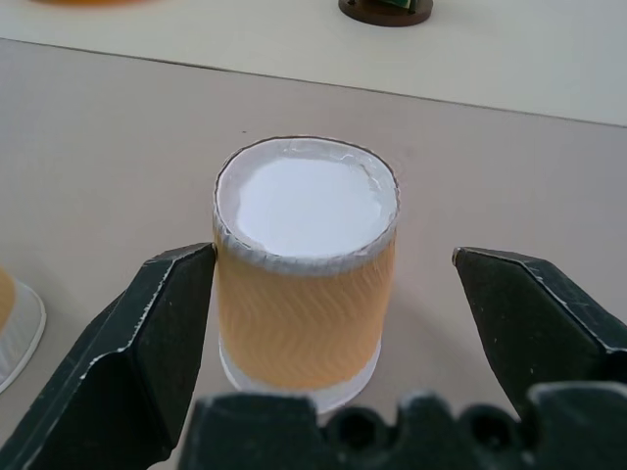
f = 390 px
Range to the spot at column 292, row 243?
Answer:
9.4 cm
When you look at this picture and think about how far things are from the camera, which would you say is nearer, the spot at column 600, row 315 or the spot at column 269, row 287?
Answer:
the spot at column 600, row 315
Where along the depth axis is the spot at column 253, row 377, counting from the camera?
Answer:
11.8 cm
